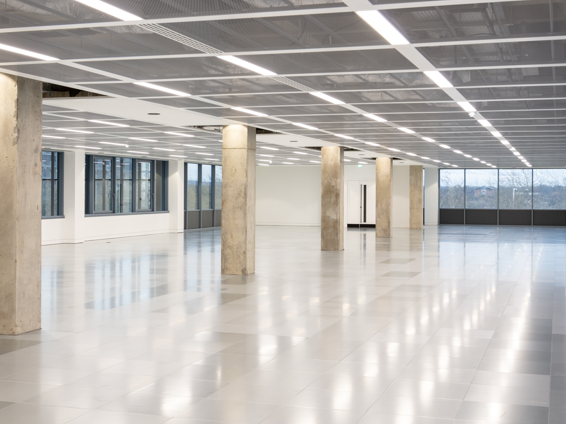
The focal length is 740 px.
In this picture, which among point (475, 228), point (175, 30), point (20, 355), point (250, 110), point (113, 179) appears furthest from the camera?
point (475, 228)

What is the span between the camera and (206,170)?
2037 inches

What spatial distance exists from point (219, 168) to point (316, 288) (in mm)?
35301

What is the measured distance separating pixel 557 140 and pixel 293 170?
29.8 meters

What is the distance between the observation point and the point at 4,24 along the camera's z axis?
26.9ft

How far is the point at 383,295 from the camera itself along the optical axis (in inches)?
680

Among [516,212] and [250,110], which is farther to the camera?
[516,212]

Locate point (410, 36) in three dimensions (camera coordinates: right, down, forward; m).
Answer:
(1.53, -2.12, 8.92)

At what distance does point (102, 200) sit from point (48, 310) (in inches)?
999

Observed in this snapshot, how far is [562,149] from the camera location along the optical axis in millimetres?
32988

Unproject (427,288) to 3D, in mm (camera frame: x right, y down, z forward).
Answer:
(3595, 1906, 18746)

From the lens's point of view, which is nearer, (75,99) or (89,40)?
(89,40)

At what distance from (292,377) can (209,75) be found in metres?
5.14

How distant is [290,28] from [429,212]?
52.6 meters

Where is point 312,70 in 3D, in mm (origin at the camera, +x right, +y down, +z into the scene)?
(446, -2176, 11347)

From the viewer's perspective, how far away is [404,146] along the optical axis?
30.9 metres

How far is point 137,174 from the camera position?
43086 mm

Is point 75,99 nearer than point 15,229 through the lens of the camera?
No

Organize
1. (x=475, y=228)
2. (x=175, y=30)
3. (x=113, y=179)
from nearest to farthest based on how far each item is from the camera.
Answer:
(x=175, y=30) → (x=113, y=179) → (x=475, y=228)

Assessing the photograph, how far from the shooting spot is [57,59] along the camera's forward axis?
10.4 metres

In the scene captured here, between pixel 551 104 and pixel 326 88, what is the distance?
5547 millimetres

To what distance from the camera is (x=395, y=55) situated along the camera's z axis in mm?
10126

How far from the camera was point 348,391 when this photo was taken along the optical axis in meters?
8.78
